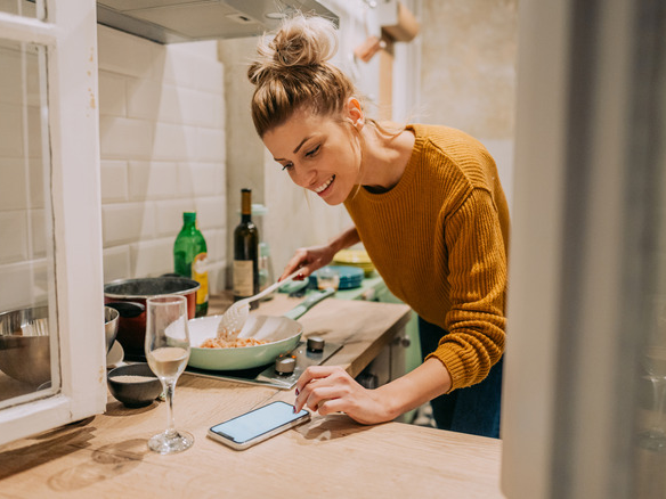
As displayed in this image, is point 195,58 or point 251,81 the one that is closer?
point 251,81

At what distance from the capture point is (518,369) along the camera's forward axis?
0.44 m

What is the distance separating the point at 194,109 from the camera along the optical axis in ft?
6.31

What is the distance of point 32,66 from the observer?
76 centimetres

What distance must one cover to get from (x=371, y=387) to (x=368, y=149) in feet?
2.46

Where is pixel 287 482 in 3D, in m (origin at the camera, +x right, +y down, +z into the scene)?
(-0.06, 0.32, 0.77)

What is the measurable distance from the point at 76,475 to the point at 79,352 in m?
0.17

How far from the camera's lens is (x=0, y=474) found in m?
0.76

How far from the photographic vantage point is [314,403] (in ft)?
3.08

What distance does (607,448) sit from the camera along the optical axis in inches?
15.6

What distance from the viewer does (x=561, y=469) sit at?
16.4 inches

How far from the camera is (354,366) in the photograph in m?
1.32

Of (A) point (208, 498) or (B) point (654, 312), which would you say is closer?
(B) point (654, 312)

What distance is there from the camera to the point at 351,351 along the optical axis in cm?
138

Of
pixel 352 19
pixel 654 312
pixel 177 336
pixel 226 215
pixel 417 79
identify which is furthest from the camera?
pixel 417 79

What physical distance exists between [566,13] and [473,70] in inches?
151

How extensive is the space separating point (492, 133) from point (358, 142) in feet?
9.35

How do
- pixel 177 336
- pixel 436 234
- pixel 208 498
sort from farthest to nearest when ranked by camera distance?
pixel 436 234 > pixel 177 336 > pixel 208 498

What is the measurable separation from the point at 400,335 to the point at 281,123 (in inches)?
40.9

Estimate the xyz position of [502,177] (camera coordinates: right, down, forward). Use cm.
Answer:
(111, -48, 382)

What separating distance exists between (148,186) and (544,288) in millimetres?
1537

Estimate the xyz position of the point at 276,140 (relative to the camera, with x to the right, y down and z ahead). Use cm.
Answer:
(-13, -24, 127)

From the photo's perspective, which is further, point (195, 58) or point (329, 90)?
point (195, 58)
